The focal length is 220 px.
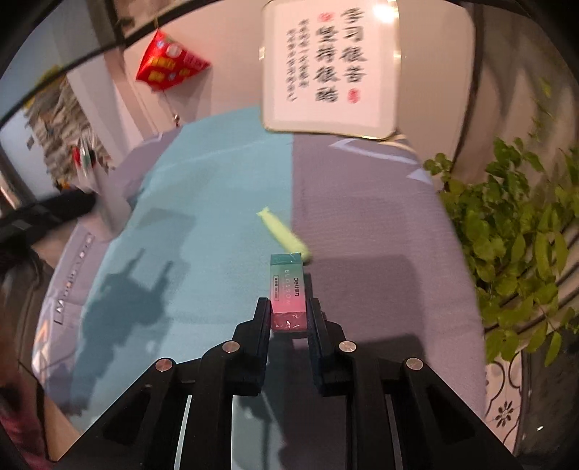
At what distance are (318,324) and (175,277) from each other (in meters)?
0.149

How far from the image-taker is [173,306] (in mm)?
168

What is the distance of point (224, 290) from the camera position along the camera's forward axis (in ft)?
0.556

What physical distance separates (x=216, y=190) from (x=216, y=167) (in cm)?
5.3

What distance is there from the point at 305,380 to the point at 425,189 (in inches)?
8.22

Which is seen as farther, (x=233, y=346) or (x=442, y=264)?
(x=442, y=264)

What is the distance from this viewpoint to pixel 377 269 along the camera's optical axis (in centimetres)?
15.8

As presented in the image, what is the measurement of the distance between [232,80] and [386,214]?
60.3 centimetres

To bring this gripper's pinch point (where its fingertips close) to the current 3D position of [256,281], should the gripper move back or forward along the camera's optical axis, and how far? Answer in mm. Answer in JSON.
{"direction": "forward", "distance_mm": 41}

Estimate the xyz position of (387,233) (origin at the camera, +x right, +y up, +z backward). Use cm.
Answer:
(8.4, 1.1, -17.4)

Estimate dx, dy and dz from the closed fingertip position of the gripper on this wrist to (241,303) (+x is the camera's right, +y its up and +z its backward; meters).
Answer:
(-0.035, -0.006, -0.032)

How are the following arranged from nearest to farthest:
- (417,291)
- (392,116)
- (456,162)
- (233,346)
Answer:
(233,346) < (417,291) < (392,116) < (456,162)

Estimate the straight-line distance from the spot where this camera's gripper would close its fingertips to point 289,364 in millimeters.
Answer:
40

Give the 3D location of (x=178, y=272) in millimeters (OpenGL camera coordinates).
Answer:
(-101, -23, -188)

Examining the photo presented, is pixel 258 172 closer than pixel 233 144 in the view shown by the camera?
Yes

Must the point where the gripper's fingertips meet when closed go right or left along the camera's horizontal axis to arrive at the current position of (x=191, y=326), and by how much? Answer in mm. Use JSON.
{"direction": "left", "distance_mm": 76}

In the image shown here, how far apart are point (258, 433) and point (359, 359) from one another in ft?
0.321

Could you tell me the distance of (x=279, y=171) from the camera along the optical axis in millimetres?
243

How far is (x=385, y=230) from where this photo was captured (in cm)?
17.7

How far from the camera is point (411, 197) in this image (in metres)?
0.192

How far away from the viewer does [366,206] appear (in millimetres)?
194

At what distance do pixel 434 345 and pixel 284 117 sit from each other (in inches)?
12.66

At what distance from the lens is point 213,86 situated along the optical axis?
20.13 inches

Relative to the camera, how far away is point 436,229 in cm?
16.7

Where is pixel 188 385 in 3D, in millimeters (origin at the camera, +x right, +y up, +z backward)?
(-35, -49, -62)

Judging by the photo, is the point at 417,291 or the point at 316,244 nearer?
the point at 417,291

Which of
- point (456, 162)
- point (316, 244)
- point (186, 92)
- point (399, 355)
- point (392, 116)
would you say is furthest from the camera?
point (456, 162)
